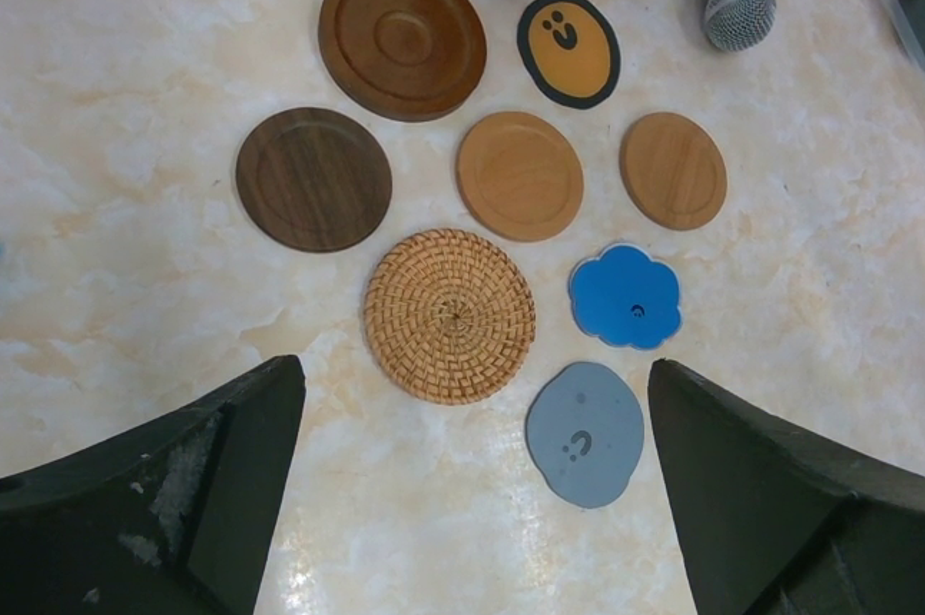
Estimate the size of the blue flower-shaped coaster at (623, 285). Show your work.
True span ≈ 7.0 cm
Opposite edges: (625, 245), (625, 345)
Span in the image = 345 − 245 = 100 px
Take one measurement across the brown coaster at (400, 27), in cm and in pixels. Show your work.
True span ≈ 10.8 cm
Opposite edges: (323, 1), (478, 79)
Span in the image = √((478 − 323)² + (79 − 1)²) = 174 px
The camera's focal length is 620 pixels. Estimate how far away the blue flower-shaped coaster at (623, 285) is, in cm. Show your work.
Depth = focal length × true span / span in the image = 620 × 7.0 / 100 = 43.4 cm
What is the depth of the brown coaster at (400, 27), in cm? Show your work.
Depth = focal length × true span / span in the image = 620 × 10.8 / 174 = 38.5 cm
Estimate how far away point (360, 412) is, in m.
0.35
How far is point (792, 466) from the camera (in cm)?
8.3
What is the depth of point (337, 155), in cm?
37.1
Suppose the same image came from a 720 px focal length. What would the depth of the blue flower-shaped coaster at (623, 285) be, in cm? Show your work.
Depth = focal length × true span / span in the image = 720 × 7.0 / 100 = 50.4 cm
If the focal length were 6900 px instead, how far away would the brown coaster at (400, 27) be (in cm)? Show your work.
Depth = focal length × true span / span in the image = 6900 × 10.8 / 174 = 428.3 cm
